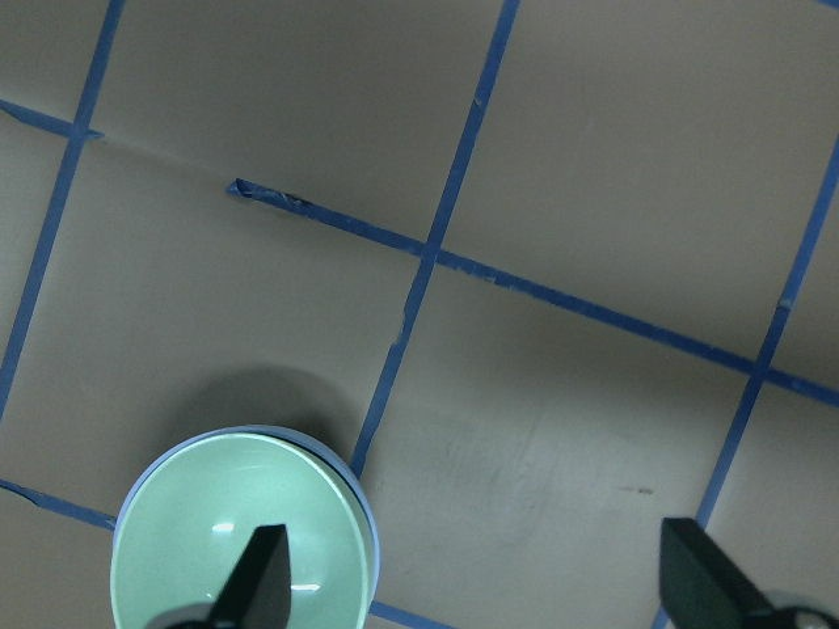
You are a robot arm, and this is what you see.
To be level with the green bowl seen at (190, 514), the gripper must still advance two hundred sixteen millimetres.
Horizontally, the green bowl is offset from the gripper to the left.
